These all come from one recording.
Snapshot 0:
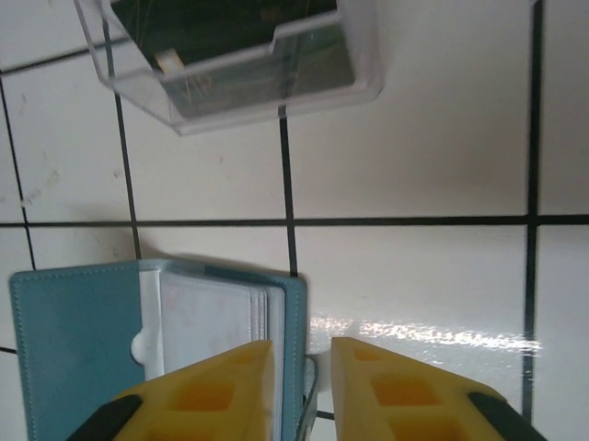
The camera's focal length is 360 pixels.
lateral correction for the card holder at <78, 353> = left
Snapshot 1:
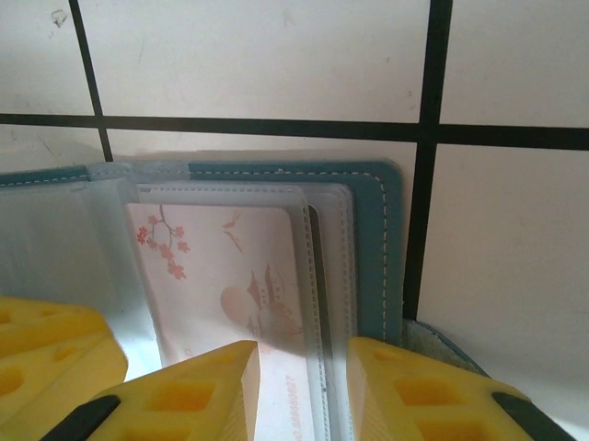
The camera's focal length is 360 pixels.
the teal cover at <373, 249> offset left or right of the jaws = 1.7 cm right
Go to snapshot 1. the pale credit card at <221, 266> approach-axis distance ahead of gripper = 1.5 cm
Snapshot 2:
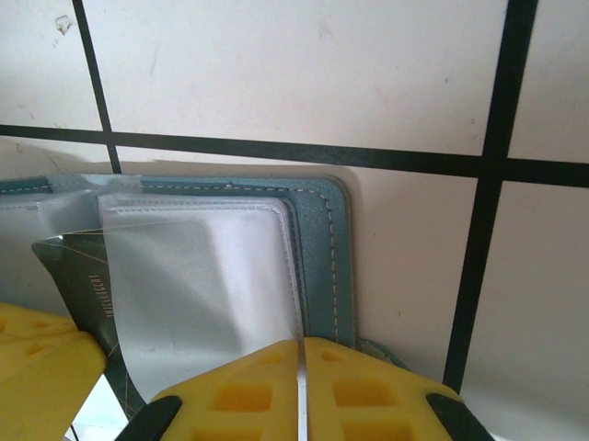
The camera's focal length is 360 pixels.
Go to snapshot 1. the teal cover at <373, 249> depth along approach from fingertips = 0.6 cm
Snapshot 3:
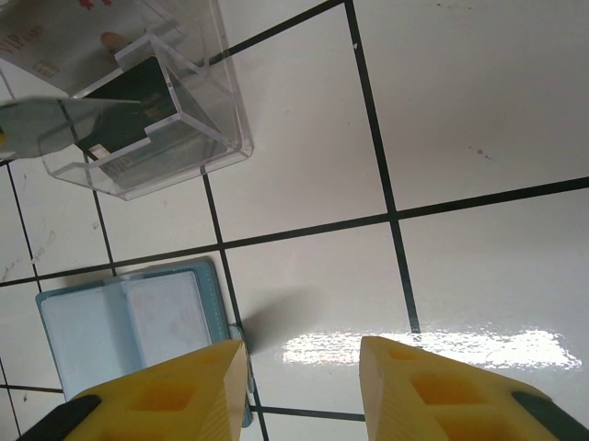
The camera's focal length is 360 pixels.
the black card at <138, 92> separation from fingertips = 14.4 cm
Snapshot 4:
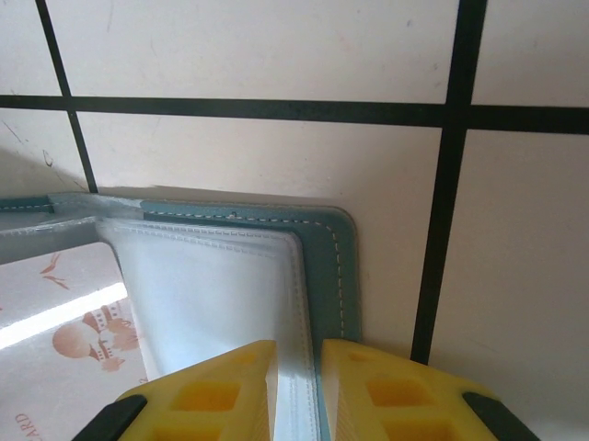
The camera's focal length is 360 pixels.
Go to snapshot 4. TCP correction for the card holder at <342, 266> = 0.9 cm right / 2.8 cm up
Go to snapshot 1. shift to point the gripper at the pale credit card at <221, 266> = 2.2 cm left / 1.8 cm up
